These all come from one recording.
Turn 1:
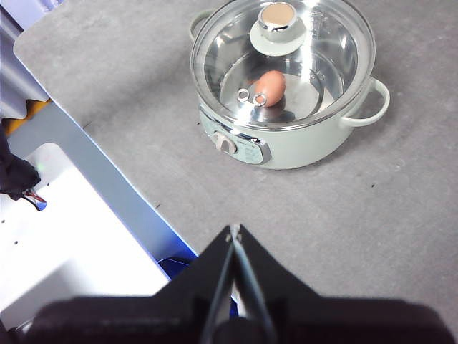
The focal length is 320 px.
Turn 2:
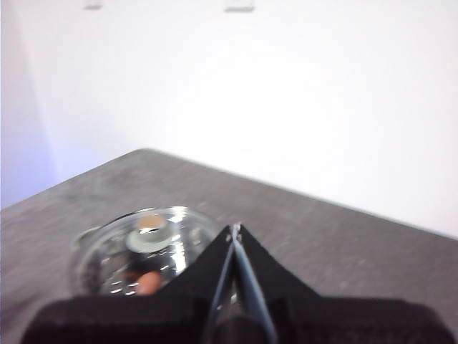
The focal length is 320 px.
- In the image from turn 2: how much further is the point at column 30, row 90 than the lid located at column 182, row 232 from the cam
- 74.2 centimetres
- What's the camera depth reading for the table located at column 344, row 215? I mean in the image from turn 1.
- 46.6 centimetres
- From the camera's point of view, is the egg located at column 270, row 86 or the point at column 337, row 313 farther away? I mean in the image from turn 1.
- The egg located at column 270, row 86
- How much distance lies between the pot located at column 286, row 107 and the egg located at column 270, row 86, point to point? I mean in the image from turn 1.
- 5.9 centimetres
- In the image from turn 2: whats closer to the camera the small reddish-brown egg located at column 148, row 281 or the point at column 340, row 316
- The point at column 340, row 316
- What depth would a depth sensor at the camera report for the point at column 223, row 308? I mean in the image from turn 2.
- 10.0 centimetres
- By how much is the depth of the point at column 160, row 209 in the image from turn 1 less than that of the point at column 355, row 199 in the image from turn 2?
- 33.8 centimetres
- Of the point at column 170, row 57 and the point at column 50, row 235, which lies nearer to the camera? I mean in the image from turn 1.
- The point at column 50, row 235
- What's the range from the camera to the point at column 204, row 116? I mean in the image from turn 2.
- 98.9 centimetres
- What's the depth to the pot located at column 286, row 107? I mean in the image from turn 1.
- 50.5 centimetres
